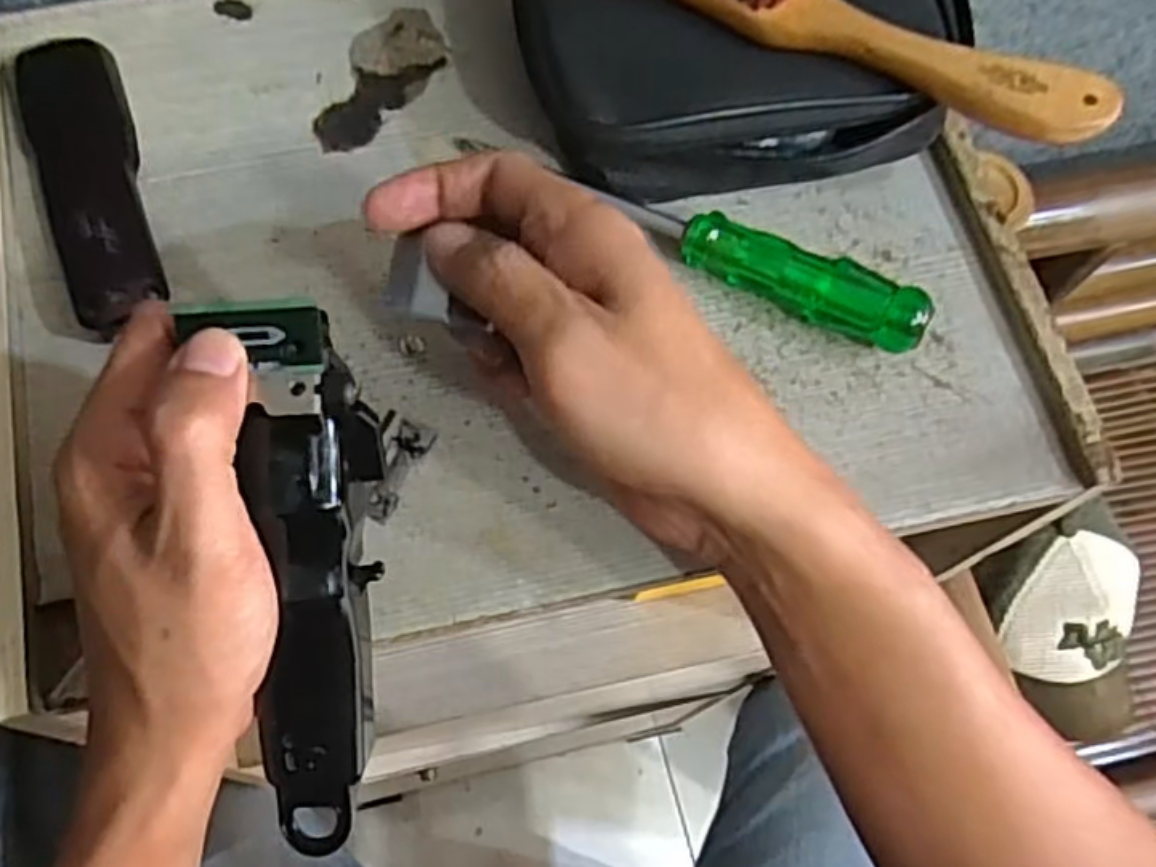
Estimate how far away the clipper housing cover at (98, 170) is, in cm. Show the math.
Edge pixels: (49, 40), (126, 321)
True size ≈ 11.5 cm
Apparent size = √((126 - 49)² + (321 - 40)²) = 291 px
Focal length ≈ 980 px
Distance from the camera = focal length · true size / apparent size = 980 · 11.5 / 291 = 38.7 cm
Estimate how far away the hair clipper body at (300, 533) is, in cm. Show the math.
Edge pixels: (230, 306), (342, 846)
True size ≈ 17.2 cm
Apparent size = √((342 - 230)² + (846 - 306)²) = 551 px
Distance from the camera = focal length · true size / apparent size = 980 · 17.2 / 551 = 30.6 cm
